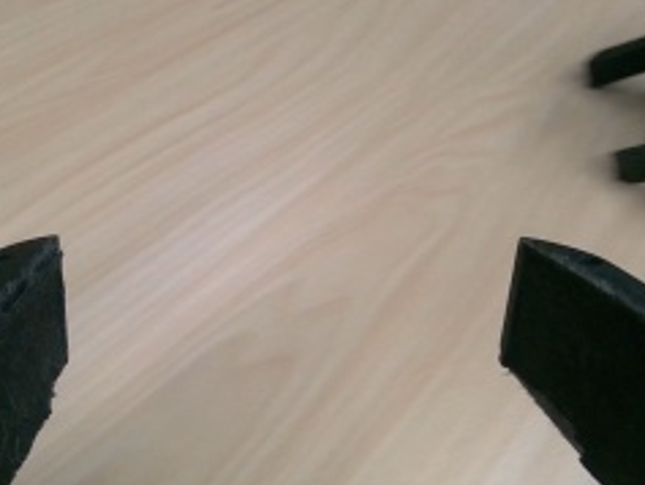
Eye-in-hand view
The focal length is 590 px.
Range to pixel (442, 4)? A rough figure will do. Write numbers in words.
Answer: forty-three centimetres
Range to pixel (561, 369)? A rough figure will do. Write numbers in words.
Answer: nine centimetres
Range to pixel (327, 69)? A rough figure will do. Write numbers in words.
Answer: thirty-six centimetres
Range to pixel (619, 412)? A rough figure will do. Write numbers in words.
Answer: eight centimetres
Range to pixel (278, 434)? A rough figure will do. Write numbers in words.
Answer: twenty-three centimetres
